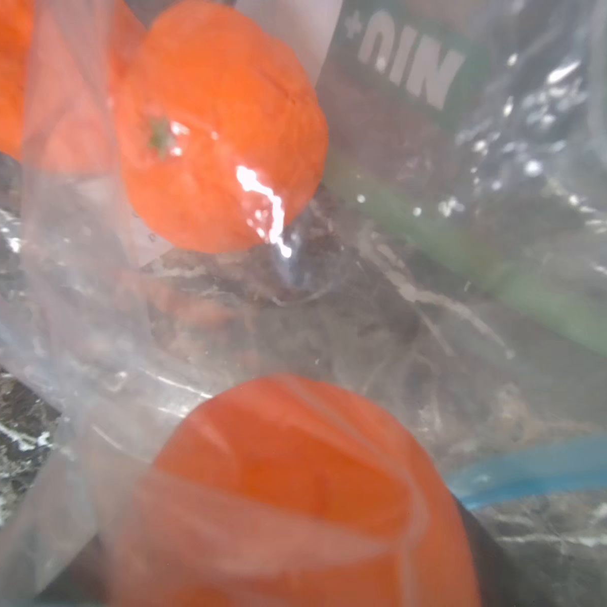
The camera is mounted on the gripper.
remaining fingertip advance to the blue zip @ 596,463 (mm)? 44 mm
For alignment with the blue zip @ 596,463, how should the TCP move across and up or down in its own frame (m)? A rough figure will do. right: 0.14 m; down: 0.04 m
